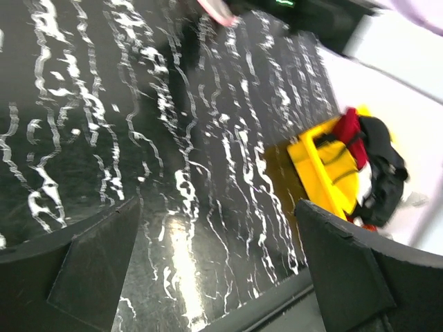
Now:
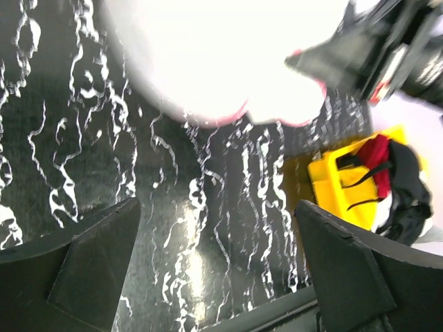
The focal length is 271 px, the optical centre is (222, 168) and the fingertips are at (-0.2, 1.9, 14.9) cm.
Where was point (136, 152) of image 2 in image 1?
[116, 147]
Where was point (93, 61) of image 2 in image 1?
[58, 59]
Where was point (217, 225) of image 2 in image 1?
[209, 213]
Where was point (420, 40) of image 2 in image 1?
out of view
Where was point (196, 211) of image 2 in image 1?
[186, 202]
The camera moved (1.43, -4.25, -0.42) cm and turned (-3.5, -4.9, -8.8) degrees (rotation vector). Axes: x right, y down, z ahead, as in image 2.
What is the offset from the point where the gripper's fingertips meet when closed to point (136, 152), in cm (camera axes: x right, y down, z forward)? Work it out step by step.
Match in image 1: (116, 147)
Lens distortion: small
With the camera's turn undone = (116, 147) rotated by (3.5, 4.9, 8.8) degrees = (147, 117)
Parallax in y = 117 − 152 = -35 px
Pixels from centre = 117 − 168 = -51 px
Depth = (focal length × move down − pixels from centre × move ahead) ÷ parallax = (271 × (-4.25) − (-51) × (-0.42)) ÷ (-35) = (-1151.75 − 21.42) ÷ (-35) = -1173.17 ÷ (-35) = 33.5 cm
Right of the camera = (x − centre x) × depth ÷ focal length = (136 − 222) × 33.5 ÷ 271 = -10.6 cm
Down from the camera = (y − centre y) × depth ÷ focal length = (152 − 168) × 33.5 ÷ 271 = -2.0 cm
Offset = (right, down, depth) − fingertips = (-10.6, -2.0, 33.5) − (-0.2, 1.9, 14.9) = (-10.4, -3.9, 18.6) cm
Would closing now pinch that exact spot? no
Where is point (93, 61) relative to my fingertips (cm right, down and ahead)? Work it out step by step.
Match in image 1: (58, 59)
Lens distortion: small
With the camera's turn undone = (58, 59) rotated by (3.5, 4.9, 8.8) degrees = (103, 23)
Parallax in y = 23 − 61 = -38 px
Pixels from centre = 23 − 168 = -145 px
Depth = (focal length × move down − pixels from centre × move ahead) ÷ parallax = (271 × (-4.25) − (-145) × (-0.42)) ÷ (-38) = (-1151.75 − 60.9) ÷ (-38) = -1212.65 ÷ (-38) = 31.9 cm
Right of the camera ≈ -15.3 cm
Down from the camera ≈ -12.7 cm
Offset = (right, down, depth) − fingertips = (-15.3, -12.7, 31.9) − (-0.2, 1.9, 14.9) = (-15.1, -14.6, 17.0) cm
Would closing now pinch that exact spot? no
